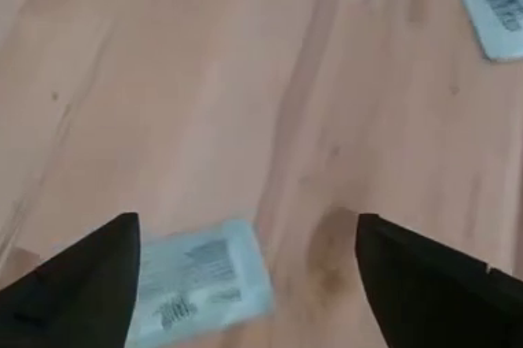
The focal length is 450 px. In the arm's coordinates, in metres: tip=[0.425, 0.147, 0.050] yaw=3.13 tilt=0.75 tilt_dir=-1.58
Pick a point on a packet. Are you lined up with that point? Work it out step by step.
Packet: pixel (194, 282)
Where the gripper would land if it went straight down: (245, 262)
Offset right in the picture ≈ -0.017 m
Offset up in the picture ≈ -0.007 m
Picture right, in the arm's axes = (cos(yaw), sin(yaw)) = (cos(3.13), sin(3.13)) = (-1.000, 0.012)
Picture up, in the arm's axes = (-sin(yaw), cos(yaw)) = (-0.012, -1.000)
Move = offset right × picture right + offset up × picture up = -0.017 × (-1.000, 0.012) + (-0.007) × (-0.012, -1.000) = (0.017, 0.007) m
New position = tip + move = (0.425, 0.147) + (0.017, 0.007) = (0.442, 0.154) m
Length of the move = √(0.017² + 0.007²) = 0.018 m
Lined up (within 0.02 m)? 0.018 < 0.02, so yes
